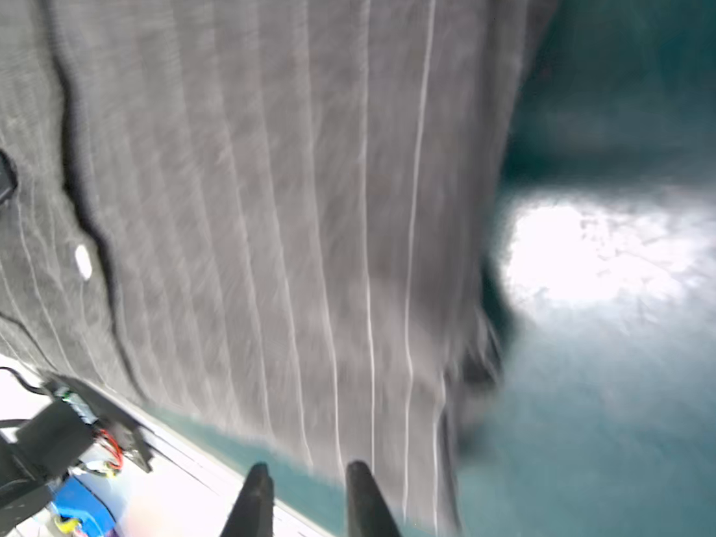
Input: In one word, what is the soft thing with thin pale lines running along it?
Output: Cloth
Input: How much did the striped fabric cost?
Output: I can't tell its price from a photo.
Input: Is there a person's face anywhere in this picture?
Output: No, there isn't.
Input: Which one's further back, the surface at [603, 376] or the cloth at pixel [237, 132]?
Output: the surface at [603, 376]
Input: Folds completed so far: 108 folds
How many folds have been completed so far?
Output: 108 folds
